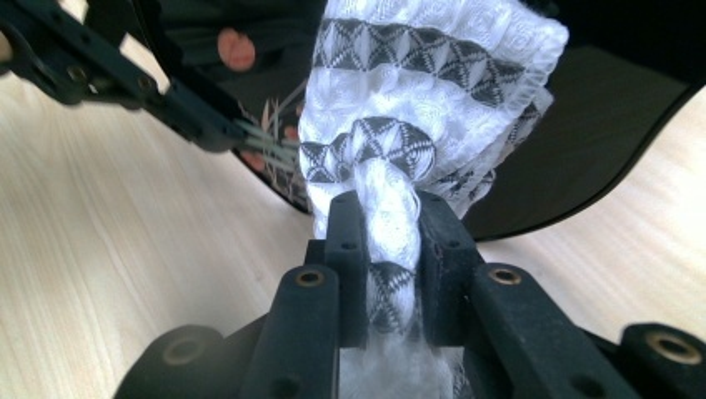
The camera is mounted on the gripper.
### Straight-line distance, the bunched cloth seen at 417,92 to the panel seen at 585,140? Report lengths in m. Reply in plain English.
The distance from the bunched cloth seen at 417,92 to the panel seen at 585,140 is 0.079 m.

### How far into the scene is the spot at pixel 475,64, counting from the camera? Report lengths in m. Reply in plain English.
Seen from the camera, the spot at pixel 475,64 lies at a depth of 0.092 m.

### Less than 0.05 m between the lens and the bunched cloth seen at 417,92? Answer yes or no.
No

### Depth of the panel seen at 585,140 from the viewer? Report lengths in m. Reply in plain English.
As far as I can tell, the panel seen at 585,140 is 0.135 m from the camera.

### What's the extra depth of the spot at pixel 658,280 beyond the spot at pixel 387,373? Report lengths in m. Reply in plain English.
The additional distance from the camera to the spot at pixel 658,280, beyond the spot at pixel 387,373, is 0.118 m.

